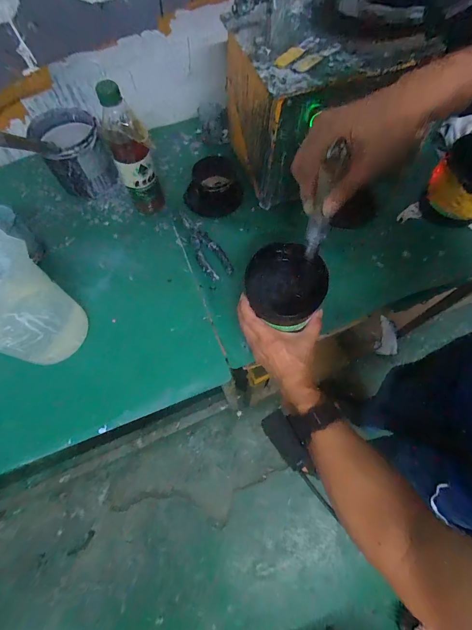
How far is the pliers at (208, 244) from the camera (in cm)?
57.9
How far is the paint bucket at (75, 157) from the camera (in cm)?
59.0
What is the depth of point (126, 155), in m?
0.482
